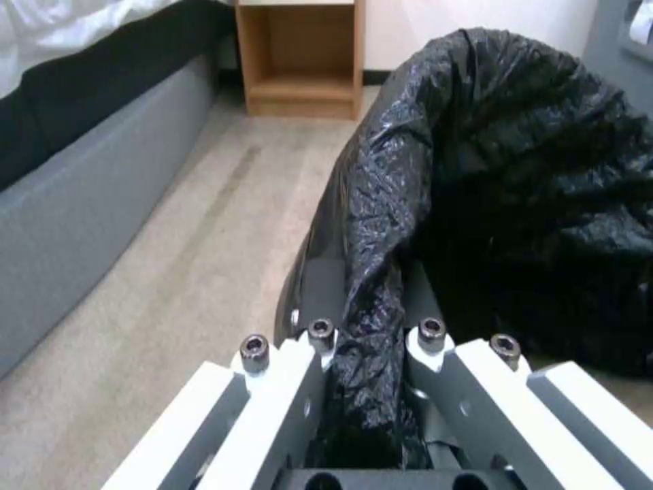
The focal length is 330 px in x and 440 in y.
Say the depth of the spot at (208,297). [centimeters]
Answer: 61.9
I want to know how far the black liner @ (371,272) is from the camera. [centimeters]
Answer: 9.8
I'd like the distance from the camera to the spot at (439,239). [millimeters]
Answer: 186
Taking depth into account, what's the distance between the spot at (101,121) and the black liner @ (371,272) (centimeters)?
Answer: 76.3
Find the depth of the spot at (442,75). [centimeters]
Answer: 12.7
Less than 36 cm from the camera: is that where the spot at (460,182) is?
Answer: yes
